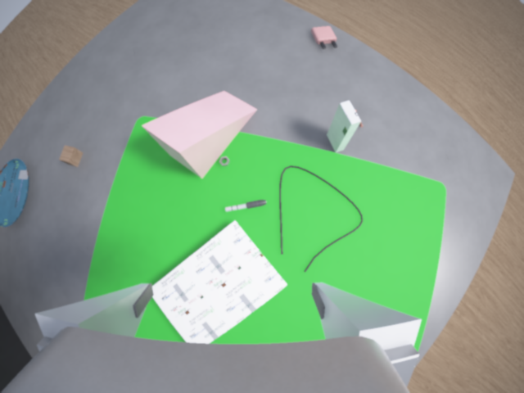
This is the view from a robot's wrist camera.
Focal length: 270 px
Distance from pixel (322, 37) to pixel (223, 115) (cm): 24.3cm
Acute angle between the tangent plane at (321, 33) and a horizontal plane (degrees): 1°
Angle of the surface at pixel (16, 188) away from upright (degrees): 90°
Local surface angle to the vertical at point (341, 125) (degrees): 0°
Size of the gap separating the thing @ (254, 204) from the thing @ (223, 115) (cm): 5.6cm
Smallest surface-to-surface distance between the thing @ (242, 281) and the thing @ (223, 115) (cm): 8.2cm
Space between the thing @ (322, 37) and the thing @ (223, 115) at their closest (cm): 17.1cm
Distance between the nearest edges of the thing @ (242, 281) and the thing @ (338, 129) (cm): 17.3cm
